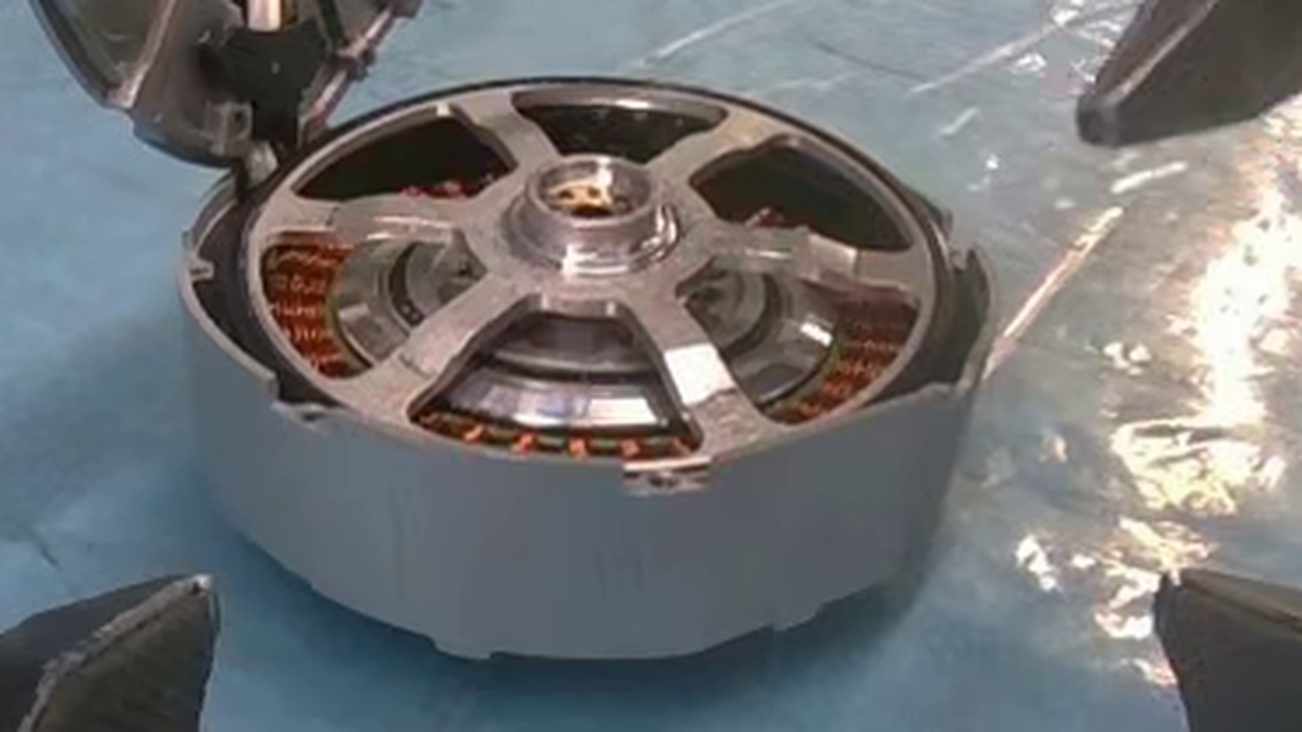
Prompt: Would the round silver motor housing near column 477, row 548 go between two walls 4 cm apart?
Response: no

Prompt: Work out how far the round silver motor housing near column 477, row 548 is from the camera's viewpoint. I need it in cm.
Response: 12.8

